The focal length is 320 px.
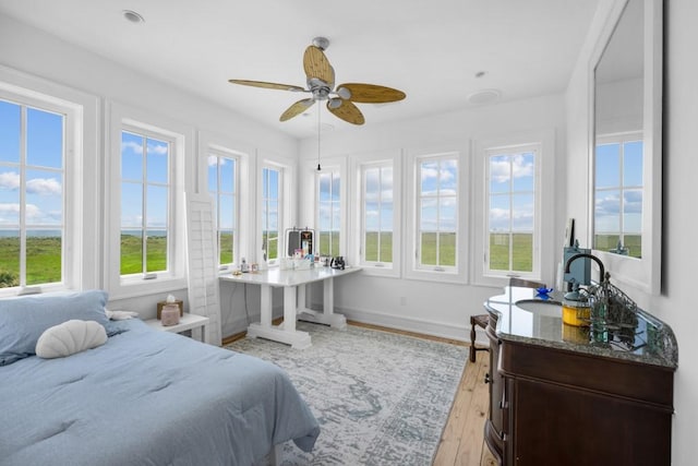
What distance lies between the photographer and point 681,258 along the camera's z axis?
108 cm

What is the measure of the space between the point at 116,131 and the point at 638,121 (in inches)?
144

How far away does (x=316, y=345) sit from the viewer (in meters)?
3.57

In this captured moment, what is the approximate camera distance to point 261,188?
4305 mm

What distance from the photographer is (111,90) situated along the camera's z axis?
9.16 ft

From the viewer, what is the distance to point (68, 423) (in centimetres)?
118

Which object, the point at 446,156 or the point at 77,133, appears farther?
the point at 446,156

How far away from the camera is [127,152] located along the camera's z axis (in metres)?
3.08

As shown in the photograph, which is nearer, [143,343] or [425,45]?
[143,343]

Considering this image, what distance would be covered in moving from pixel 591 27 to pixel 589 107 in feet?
2.15

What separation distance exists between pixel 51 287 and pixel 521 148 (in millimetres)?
4696

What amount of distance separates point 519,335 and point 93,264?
320 cm

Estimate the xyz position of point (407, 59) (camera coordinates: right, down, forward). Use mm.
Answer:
(510, -1515, 2756)

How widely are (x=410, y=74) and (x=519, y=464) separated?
3.02 meters

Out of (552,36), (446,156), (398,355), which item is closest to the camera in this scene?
(552,36)

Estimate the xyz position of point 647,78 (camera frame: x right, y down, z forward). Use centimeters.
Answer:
(120, -62, 127)

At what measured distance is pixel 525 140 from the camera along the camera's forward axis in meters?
3.48

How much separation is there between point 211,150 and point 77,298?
216 cm

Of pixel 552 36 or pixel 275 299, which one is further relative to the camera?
pixel 275 299

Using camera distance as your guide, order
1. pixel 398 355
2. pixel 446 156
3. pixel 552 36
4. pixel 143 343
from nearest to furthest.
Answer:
pixel 143 343 → pixel 552 36 → pixel 398 355 → pixel 446 156

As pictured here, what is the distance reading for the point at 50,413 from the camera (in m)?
1.25

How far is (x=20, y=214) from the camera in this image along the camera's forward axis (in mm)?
2393

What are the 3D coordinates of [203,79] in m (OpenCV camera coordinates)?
(-1.44, -1.52, 3.13)
